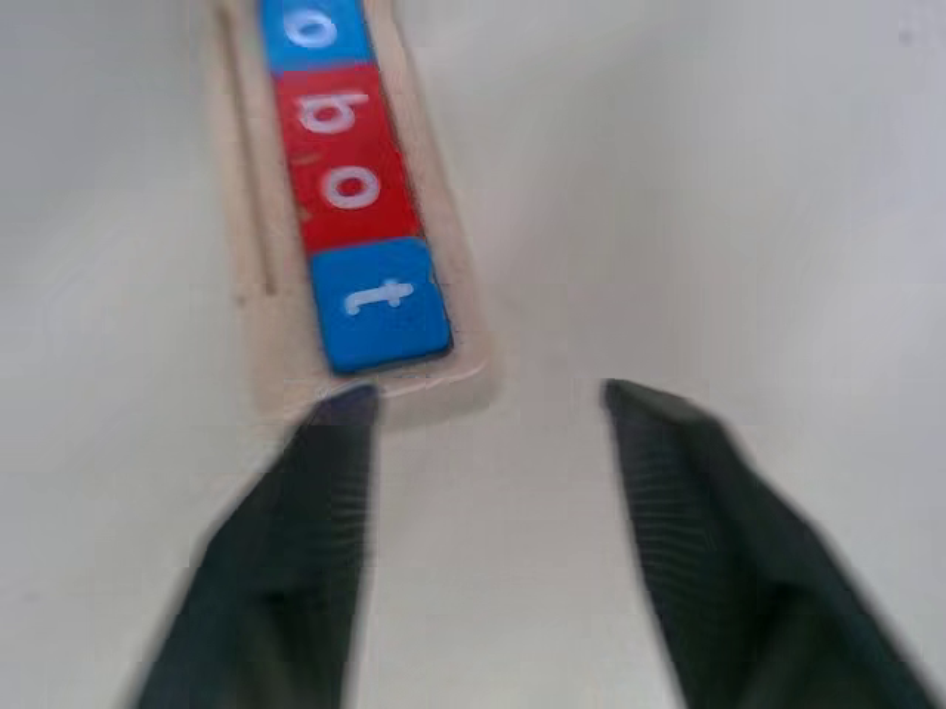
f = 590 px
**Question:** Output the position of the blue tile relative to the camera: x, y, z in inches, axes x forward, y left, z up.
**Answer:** (5.3, 0.7, 0.3)

